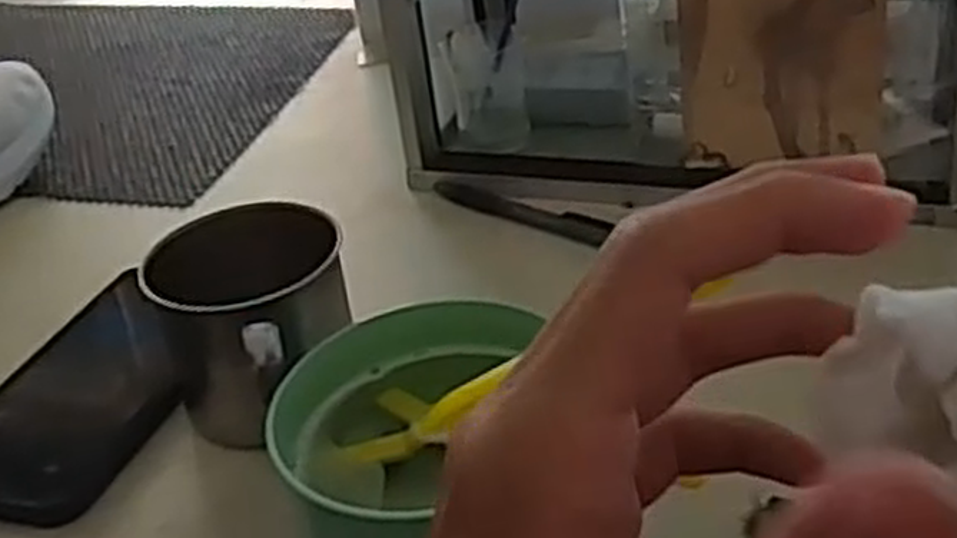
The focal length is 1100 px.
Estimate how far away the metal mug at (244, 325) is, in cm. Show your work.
Opposite edges: (246, 203), (246, 452)
Actual span ≈ 10.1 cm
Span in pixels = 452 − 203 = 249 px
Distance from the camera = focal length × actual span ÷ span in pixels = 1100 × 10.1 ÷ 249 = 44.6 cm
